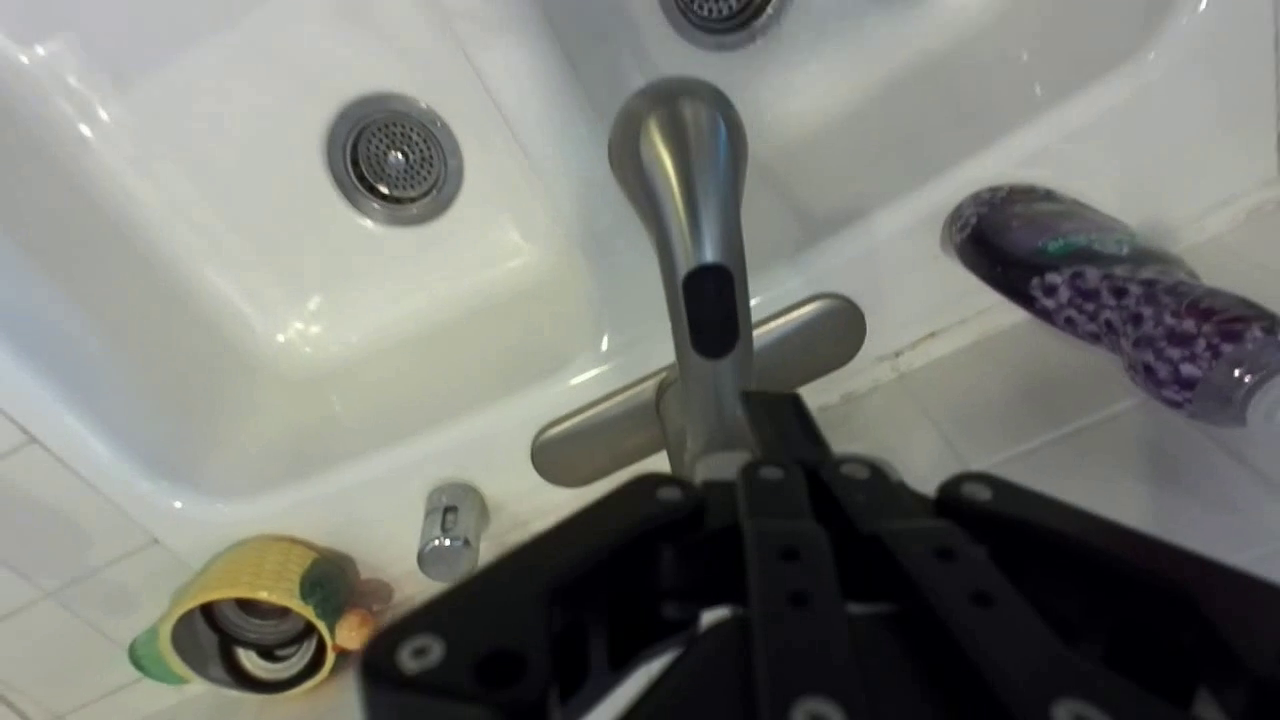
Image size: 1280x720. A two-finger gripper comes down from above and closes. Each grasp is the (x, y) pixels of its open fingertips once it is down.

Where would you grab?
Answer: [[409, 522], [495, 538]]

